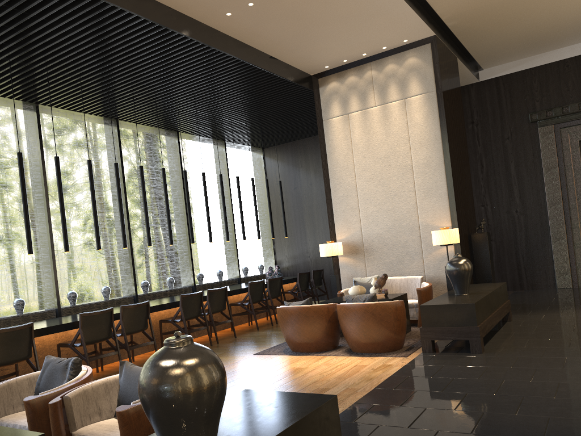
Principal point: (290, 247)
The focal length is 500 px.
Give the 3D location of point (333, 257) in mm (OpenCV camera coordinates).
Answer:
(732, 163, 8475)

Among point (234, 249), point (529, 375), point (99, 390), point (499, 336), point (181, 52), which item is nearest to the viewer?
point (99, 390)

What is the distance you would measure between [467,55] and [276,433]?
8733mm

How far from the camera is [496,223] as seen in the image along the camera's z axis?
32.6 ft

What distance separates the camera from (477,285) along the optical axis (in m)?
6.71

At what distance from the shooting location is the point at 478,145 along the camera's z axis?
1002 cm

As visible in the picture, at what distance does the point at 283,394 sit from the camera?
102 inches

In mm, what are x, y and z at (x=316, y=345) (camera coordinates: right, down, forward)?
(318, 1177, 6058)

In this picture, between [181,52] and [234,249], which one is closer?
[181,52]

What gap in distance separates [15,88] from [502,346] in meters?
7.19

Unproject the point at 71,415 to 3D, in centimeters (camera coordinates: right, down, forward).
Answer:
(-130, 99, 297)

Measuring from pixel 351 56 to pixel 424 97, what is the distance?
1.33 metres

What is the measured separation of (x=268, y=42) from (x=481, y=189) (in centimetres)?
540

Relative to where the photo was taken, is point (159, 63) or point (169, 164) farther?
point (169, 164)

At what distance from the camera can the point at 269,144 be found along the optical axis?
12418 mm

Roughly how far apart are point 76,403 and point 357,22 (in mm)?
5802

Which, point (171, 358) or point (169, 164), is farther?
point (169, 164)

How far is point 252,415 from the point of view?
7.63 ft

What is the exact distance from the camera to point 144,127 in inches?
376

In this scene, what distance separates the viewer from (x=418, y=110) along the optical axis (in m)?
7.60

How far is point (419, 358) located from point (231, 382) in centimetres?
195

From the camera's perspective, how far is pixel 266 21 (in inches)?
250

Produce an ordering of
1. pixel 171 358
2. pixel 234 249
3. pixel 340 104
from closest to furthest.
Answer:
1. pixel 171 358
2. pixel 340 104
3. pixel 234 249
